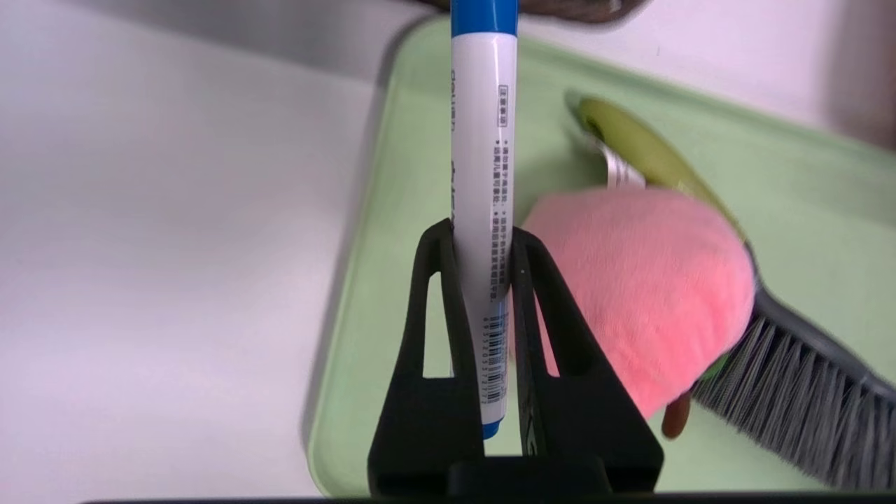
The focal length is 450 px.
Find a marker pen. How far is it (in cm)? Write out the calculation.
Position in the image: (484, 175)
Edges: (451, 219), (512, 219)
Size in the image = 512 - 451 = 61 px
Actual size: about 1.6 cm
Depth = focal length * actual size / size in the image = 450 * 1.6 / 61 = 11.8 cm
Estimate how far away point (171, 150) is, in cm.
23.3
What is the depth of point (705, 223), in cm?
19.5
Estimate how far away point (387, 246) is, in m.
0.247
